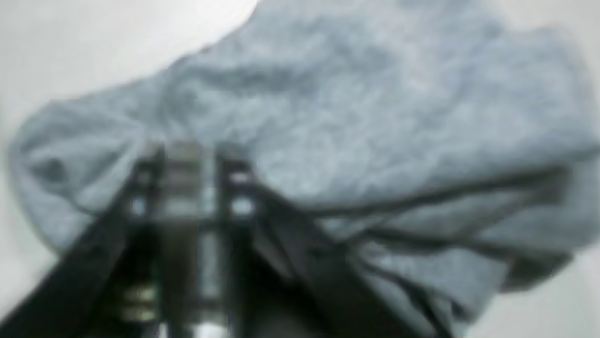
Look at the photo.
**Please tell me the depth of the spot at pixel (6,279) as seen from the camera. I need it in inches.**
Maybe 9.2 in.

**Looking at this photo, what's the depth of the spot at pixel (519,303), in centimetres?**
Roughly 26.9 cm from the viewpoint.

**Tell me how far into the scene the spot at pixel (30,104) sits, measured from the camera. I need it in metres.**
Approximately 0.288 m.

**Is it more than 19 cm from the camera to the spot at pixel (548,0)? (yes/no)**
Yes

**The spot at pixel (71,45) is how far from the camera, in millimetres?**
316 mm or so.

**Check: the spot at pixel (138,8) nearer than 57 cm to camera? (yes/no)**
Yes

